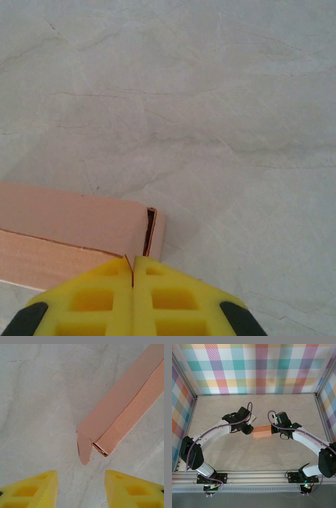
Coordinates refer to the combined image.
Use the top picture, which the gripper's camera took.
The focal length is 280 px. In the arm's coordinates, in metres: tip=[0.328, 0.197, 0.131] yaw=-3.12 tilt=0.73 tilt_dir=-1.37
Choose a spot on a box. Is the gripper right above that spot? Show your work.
Box: pixel (13, 224)
Spot straight below the gripper: (157, 255)
Gap right in the image ~ -0.047 m
Gap up in the image ~ 0.017 m
Image right, in the arm's axes = (cos(yaw), sin(yaw)) = (cos(-3.12), sin(-3.12)) = (-1.000, -0.022)
Image up, in the arm's axes = (-sin(yaw), cos(yaw)) = (0.022, -1.000)
Move = gap right * image right + gap up * image up = -0.047 * (-1.000, -0.022) + 0.017 * (0.022, -1.000) = (0.047, -0.016) m
New position = tip + move = (0.328, 0.197) + (0.047, -0.016) = (0.375, 0.181) m
Distance to move = sqrt(0.047**2 + (-0.016)**2) = 0.050 m
Lined up (within 0.02 m)? 0.050 >= 0.02, so no
